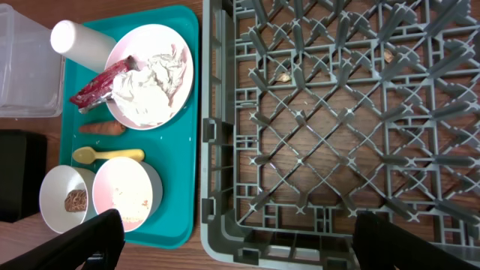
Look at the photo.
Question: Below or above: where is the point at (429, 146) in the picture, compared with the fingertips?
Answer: above

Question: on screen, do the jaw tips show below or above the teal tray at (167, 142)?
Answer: below

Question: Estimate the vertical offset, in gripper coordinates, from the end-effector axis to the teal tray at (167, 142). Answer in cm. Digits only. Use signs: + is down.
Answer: 11.7

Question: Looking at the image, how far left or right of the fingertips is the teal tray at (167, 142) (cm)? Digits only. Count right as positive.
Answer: -12.3

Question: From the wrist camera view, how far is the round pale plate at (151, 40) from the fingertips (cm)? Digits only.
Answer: 42.3

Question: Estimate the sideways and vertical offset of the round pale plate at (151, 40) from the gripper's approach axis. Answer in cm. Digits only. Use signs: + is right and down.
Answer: [-15.8, -4.3]

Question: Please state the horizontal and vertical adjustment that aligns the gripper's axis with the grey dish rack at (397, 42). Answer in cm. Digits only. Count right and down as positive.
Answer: [20.8, -4.9]

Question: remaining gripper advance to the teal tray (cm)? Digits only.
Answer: 30.3

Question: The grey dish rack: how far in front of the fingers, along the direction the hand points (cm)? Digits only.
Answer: 26.8

